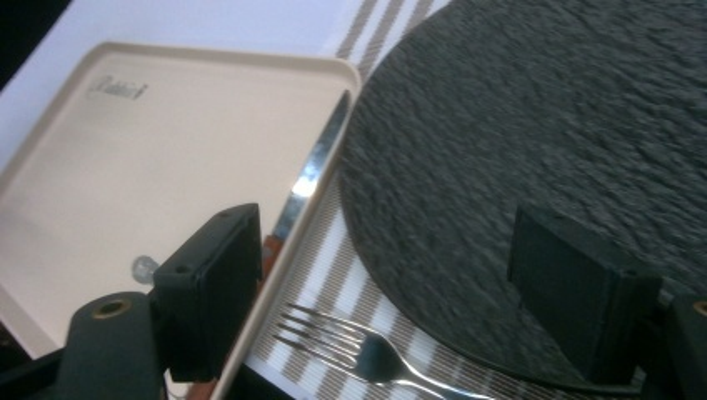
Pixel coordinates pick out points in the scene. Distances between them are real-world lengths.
Prompt: Tell me the distance between the spot at (234,100) and the spot at (149,304).
Response: The distance is about 0.251 metres.

Prompt: How far away does the spot at (354,92) sit from the point where this was shot?
Response: It's 0.239 metres away.

Prompt: Estimate the real-world distance between the spot at (631,340) and the spot at (577,384).
Response: Close to 0.071 metres.

Prompt: camera to the spot at (537,377) distance pls
Response: Looks like 0.126 metres.

Prompt: Does the spot at (577,384) appear closer to the camera than the spot at (631,340) in this picture? Write 1 for yes and 0 for no.
Response: 0

Prompt: Depth estimate for the spot at (149,304), please.
Response: 0.065 metres.

Prompt: what depth is the spot at (672,259) at
Response: Approximately 0.134 metres.

Prompt: Distance of the spot at (672,259) relative to the spot at (354,92)?
Response: Roughly 0.183 metres.

